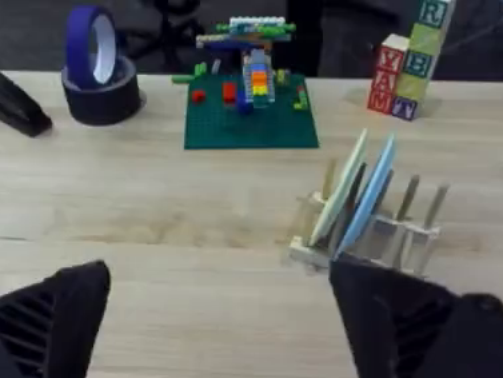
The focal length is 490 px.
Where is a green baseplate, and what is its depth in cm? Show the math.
Position in the image: (278, 127)
Opposite edges: (187, 111), (310, 111)
Size in pixels = 310 - 187 = 123 px
Real size ~ 15.7 cm
Distance = focal length * real size / size in pixels = 490 * 15.7 / 123 = 62.5 cm
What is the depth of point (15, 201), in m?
0.528
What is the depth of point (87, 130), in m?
0.610
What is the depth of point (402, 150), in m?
0.575
